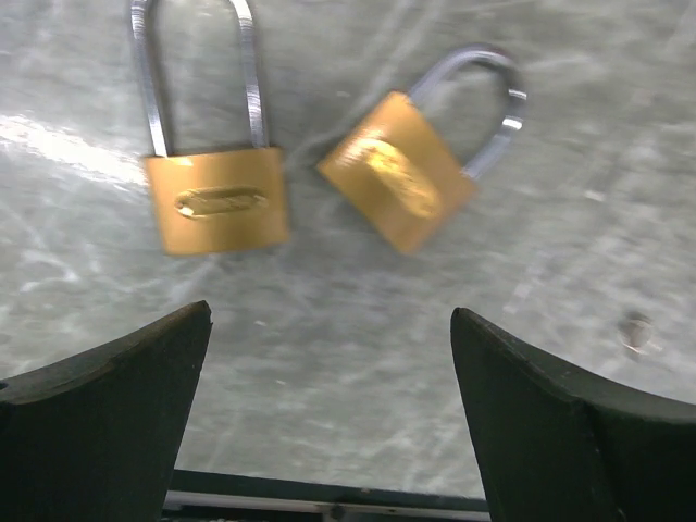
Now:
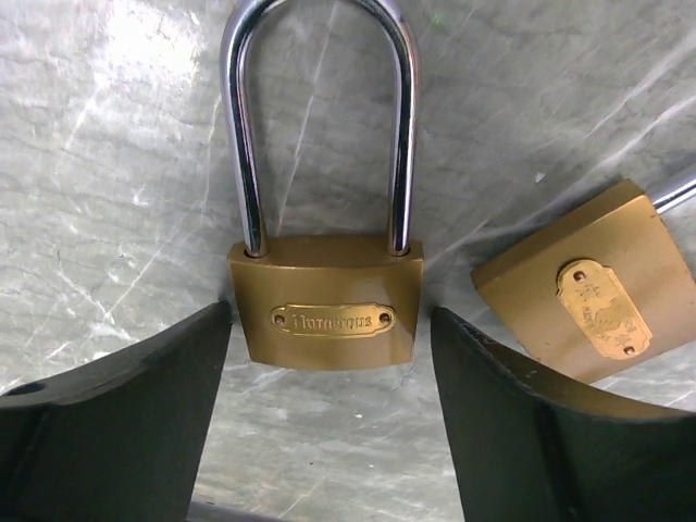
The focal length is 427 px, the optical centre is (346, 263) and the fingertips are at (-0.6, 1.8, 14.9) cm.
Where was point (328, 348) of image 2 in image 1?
[223, 227]
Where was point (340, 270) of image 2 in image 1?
[223, 156]
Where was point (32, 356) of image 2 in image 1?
out of view
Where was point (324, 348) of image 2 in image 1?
[220, 227]
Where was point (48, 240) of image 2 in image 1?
out of view
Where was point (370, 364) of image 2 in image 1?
[257, 242]
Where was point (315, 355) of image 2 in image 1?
[214, 235]
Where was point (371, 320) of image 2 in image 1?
[252, 199]
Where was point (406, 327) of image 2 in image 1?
[277, 206]
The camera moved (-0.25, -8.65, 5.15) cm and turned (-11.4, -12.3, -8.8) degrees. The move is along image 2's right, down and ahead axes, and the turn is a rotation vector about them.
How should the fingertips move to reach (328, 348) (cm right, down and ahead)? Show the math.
Match in image 1: (223, 227)
Lens distortion: small
Without the rotation = (223, 227) rotated by (11.4, 12.3, 8.8) degrees = (328, 130)
Disparity in y = 130 - 348 = -218 px
Pixels from centre = 130 - 263 = -133 px
Depth = (focal length × move down - pixels from centre × move ahead) / disparity = (427 × (-8.65) - (-133) × 5.15) / (-218) = (-3693.55 - (-684.95)) / (-218) = -3008.6 / (-218) = 13.8 cm
Right of the camera = (x - centre x) × depth / focal length = (328 - 346) × 13.8 / 427 = -0.6 cm
Down from the camera = (y - centre y) × depth / focal length = (348 - 263) × 13.8 / 427 = 2.7 cm
Offset = (right, down, depth) - fingertips = (-0.6, 2.7, 13.8) - (-0.6, 1.8, 14.9) = (0.0, 0.9, -1.1) cm
Between the fingers? yes
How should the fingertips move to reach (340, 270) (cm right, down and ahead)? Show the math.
Match in image 1: (223, 156)
Lens distortion: small
Without the rotation = (223, 156) rotated by (11.4, 12.3, 8.8) degrees = (337, 54)
Disparity in y = 54 - 270 = -216 px
Pixels from centre = 54 - 263 = -209 px
Depth = (focal length × move down - pixels from centre × move ahead) / disparity = (427 × (-8.65) - (-209) × 5.15) / (-216) = (-3693.55 - (-1076.35)) / (-216) = -2617.2 / (-216) = 12.1 cm
Right of the camera = (x - centre x) × depth / focal length = (340 - 346) × 12.1 / 427 = -0.2 cm
Down from the camera = (y - centre y) × depth / focal length = (270 - 263) × 12.1 / 427 = 0.2 cm
Offset = (right, down, depth) - fingertips = (-0.2, 0.2, 12.1) - (-0.6, 1.8, 14.9) = (0.4, -1.6, -2.8) cm
Between the fingers? no
